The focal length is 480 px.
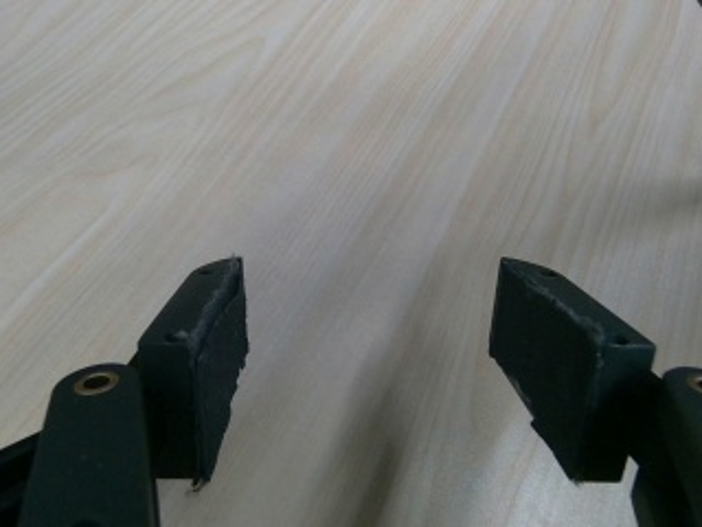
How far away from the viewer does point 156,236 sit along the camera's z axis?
0.178 meters

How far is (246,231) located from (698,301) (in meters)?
0.163

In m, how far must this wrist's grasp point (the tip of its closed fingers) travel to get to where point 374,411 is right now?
0.049

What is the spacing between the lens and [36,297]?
0.162 metres

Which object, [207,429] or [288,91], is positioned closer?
[207,429]

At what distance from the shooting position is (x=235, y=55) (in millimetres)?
240

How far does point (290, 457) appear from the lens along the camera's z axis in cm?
13.8

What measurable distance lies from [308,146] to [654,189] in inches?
5.65

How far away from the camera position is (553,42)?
251mm

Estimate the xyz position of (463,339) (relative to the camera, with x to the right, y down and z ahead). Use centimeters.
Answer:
(3.7, 2.5, 16.0)

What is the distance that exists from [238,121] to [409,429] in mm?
150

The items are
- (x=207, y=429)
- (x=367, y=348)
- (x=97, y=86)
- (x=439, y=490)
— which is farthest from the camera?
(x=97, y=86)

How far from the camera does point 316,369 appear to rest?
0.152m

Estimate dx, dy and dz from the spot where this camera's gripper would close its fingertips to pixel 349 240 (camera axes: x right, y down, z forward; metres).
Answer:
(-0.005, -0.016, 0.066)

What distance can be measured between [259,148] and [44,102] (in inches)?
4.31

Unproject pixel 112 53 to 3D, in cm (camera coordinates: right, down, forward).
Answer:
(-12.3, -10.8, 23.8)

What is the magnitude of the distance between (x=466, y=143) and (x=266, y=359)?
12.6 cm

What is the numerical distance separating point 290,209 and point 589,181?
123 mm

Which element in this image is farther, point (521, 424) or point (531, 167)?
point (531, 167)

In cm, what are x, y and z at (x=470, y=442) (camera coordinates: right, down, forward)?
(3.5, 5.3, 14.2)

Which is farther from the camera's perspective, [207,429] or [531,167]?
[531,167]

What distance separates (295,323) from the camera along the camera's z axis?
161 mm

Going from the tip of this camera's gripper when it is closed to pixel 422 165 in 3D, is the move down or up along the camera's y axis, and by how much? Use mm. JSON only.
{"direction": "up", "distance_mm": 48}

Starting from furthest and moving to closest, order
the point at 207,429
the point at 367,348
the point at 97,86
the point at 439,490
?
the point at 97,86, the point at 367,348, the point at 439,490, the point at 207,429

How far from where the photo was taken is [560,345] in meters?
0.082

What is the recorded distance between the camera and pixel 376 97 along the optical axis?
8.82 inches

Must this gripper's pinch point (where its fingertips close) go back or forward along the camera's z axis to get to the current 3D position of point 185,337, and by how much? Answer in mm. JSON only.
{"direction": "back", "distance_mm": 43}
